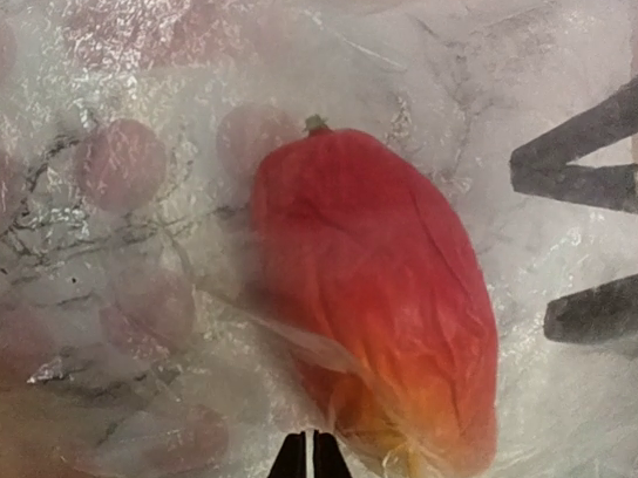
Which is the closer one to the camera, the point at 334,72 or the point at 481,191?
the point at 334,72

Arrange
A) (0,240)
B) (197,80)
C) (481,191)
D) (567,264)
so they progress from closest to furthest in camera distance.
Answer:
1. (0,240)
2. (197,80)
3. (481,191)
4. (567,264)

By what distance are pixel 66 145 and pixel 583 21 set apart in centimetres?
33.4

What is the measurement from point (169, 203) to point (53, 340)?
0.162ft

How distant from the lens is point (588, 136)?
9.4 centimetres

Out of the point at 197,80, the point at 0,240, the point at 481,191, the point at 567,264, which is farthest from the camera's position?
the point at 567,264

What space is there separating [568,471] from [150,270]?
0.916 ft

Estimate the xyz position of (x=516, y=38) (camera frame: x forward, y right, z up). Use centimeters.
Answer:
(17.6, 10.7, 10.8)

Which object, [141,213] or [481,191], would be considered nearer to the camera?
[141,213]

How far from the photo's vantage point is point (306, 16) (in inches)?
4.78

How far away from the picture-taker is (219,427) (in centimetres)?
10.5

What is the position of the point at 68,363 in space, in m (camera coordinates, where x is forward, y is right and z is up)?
(0.087, -0.066, -0.033)

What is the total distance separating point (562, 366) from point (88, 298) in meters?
0.22

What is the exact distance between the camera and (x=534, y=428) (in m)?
0.17

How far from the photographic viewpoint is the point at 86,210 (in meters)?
0.09

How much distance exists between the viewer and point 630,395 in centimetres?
23.1

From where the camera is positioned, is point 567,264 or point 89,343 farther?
point 567,264

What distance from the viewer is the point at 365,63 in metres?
0.13

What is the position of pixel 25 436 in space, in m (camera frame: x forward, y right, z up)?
(0.079, -0.081, -0.055)

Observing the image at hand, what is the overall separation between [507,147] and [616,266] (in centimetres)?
14.3

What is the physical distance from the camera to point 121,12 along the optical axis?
0.10m

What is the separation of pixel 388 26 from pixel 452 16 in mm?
42

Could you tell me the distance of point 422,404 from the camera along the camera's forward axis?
8.1cm
